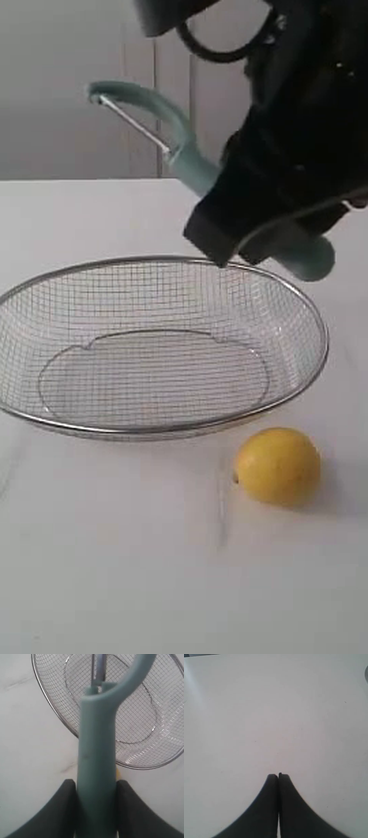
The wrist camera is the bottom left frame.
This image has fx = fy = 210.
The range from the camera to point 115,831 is 4.2 in.
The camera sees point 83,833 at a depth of 4.1 in.
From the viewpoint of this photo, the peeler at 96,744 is 3.9 in away.
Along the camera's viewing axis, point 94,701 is 3.8 in out.
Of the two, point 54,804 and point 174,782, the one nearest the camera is point 54,804.
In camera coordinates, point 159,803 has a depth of 15.8 in.
